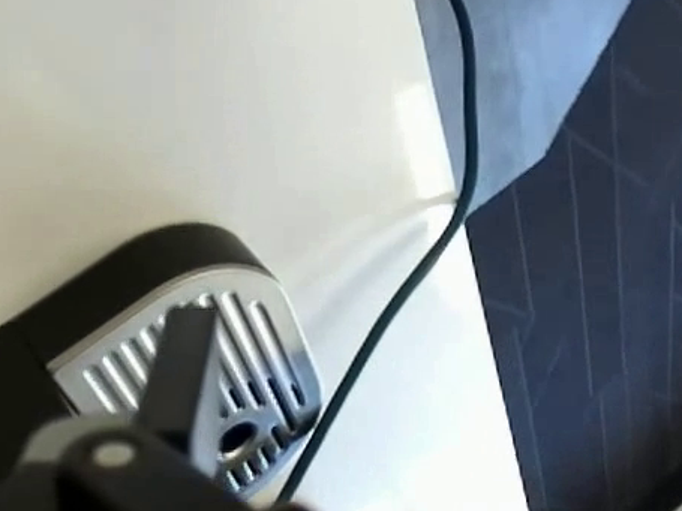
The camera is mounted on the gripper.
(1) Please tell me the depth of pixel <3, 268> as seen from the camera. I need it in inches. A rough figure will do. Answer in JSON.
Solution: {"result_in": 20}
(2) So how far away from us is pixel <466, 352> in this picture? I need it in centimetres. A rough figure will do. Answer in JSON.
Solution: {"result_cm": 78}
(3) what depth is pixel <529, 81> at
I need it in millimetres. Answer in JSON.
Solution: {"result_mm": 2159}
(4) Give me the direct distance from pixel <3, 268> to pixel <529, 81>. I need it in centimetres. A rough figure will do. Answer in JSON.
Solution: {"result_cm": 178}
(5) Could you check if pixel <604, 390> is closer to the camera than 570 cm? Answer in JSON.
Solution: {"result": true}
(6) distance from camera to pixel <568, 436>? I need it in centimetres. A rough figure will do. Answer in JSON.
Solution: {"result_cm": 323}
